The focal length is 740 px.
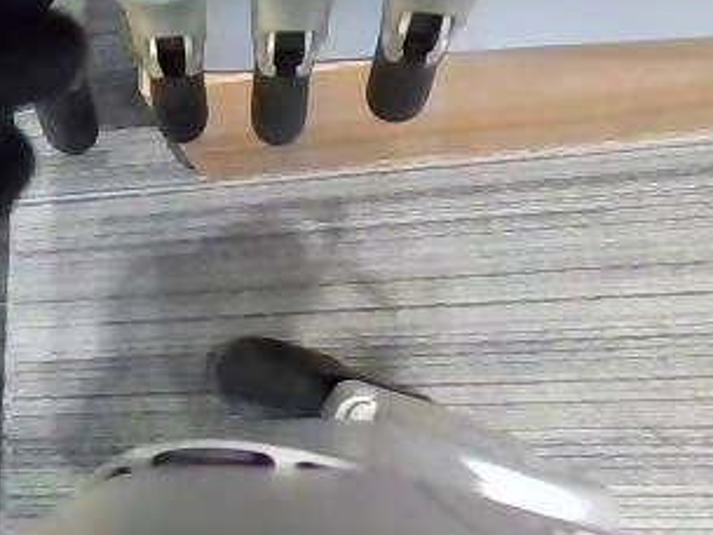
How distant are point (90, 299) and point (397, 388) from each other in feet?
0.805

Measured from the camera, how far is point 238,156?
54.0cm

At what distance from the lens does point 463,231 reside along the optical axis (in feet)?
1.886

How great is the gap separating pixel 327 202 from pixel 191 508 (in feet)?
1.586

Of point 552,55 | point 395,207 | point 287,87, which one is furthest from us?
point 395,207

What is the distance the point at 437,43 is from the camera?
17.3 cm

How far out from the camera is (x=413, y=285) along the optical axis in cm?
56.9

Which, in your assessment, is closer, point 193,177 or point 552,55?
point 552,55

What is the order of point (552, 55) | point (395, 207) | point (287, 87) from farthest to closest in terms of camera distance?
point (395, 207)
point (552, 55)
point (287, 87)

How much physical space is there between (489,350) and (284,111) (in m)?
0.368

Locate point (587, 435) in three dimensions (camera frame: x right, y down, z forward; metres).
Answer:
(0.149, 0.112, 0.561)

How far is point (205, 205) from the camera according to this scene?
22.61 inches

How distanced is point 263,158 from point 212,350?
5.98 inches

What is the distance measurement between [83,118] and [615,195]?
1.503 feet

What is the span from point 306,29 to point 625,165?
444mm

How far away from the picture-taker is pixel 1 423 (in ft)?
1.777

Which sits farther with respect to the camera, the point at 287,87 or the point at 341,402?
the point at 341,402

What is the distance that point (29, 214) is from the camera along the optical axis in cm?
57.2

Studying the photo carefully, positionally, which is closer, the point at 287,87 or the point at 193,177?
the point at 287,87

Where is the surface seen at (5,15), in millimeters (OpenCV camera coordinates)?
(-31, -23, 61)

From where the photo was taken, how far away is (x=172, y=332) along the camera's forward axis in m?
0.564

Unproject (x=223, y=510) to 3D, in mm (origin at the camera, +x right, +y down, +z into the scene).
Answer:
(-17, 31, 96)

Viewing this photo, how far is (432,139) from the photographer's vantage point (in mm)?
552
